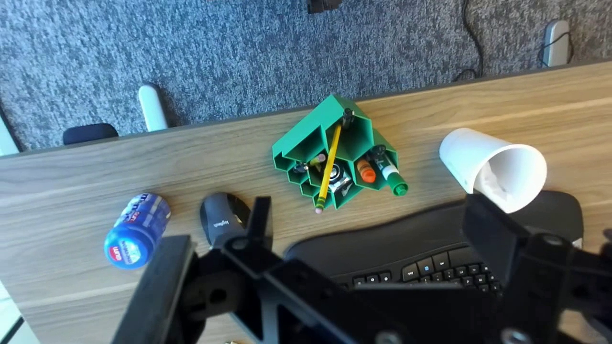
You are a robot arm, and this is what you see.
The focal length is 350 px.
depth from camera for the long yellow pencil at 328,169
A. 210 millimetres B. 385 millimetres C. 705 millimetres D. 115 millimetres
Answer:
B. 385 millimetres
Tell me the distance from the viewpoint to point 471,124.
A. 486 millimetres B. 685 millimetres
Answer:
A. 486 millimetres
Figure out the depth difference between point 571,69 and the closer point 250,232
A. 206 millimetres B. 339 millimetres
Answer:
B. 339 millimetres
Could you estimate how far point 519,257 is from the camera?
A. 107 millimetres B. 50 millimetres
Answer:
A. 107 millimetres
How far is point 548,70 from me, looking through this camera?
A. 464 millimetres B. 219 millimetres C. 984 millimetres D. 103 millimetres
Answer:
A. 464 millimetres
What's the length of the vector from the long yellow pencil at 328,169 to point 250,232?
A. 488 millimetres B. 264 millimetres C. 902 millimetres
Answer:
B. 264 millimetres
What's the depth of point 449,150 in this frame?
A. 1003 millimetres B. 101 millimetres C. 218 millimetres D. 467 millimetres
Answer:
D. 467 millimetres
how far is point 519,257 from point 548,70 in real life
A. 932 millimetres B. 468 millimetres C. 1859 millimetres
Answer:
B. 468 millimetres
